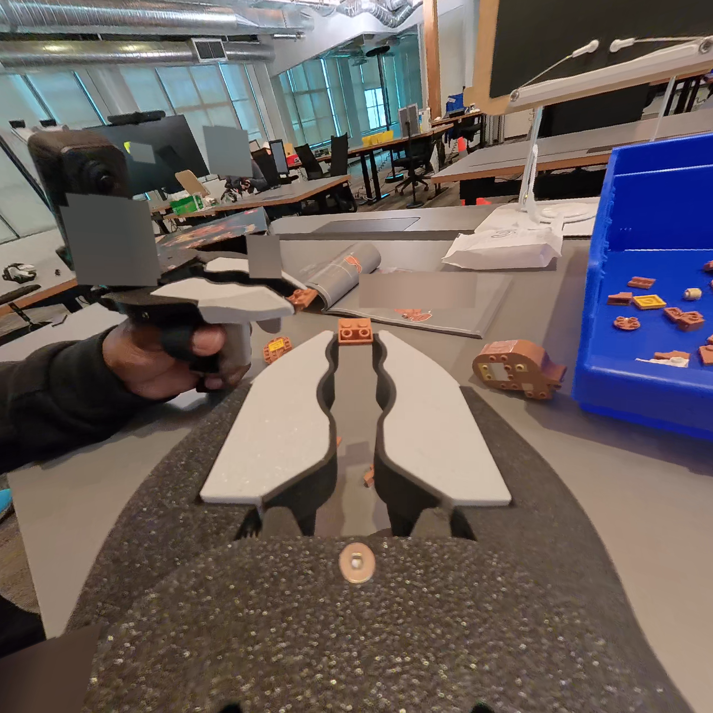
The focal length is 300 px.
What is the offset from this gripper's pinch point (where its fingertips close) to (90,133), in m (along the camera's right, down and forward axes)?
(-0.167, -0.131, 0.044)

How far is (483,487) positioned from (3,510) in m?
2.124

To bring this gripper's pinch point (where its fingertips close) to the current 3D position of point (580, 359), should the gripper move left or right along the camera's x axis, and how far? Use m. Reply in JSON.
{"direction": "right", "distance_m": 0.118}

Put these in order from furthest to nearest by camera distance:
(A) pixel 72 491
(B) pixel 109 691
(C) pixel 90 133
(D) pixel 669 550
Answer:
(A) pixel 72 491 > (C) pixel 90 133 > (D) pixel 669 550 > (B) pixel 109 691

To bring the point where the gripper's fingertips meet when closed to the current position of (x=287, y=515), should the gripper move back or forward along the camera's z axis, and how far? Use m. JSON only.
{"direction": "back", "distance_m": 0.085}

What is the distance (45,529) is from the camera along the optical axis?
0.212m

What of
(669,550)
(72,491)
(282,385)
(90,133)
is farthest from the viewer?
(72,491)

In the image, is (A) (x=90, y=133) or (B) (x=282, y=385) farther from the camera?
(A) (x=90, y=133)

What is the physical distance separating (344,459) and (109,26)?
6433mm

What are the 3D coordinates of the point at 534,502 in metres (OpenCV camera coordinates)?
(0.038, 0.031, 0.063)

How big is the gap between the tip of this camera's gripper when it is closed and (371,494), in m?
0.101

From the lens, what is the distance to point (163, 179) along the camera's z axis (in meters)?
4.946

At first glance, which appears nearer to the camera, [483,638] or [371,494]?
[483,638]

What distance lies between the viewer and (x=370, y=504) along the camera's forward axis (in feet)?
0.581

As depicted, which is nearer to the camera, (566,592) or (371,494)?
(566,592)

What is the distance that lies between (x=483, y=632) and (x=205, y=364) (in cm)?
23.2

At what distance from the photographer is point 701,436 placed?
0.526 ft

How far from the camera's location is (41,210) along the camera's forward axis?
14.644ft

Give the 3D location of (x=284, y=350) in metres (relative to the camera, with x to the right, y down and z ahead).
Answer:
(-0.078, -0.007, 0.325)

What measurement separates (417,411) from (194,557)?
6.0cm

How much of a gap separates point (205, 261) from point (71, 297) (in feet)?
6.073

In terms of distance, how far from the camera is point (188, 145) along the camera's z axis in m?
4.902

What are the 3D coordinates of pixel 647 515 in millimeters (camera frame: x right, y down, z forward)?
(140, 76, 143)

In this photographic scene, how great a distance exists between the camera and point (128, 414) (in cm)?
28.3

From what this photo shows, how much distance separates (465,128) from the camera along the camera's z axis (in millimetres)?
4914

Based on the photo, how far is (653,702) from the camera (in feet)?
0.131

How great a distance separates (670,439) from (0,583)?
1.822 metres
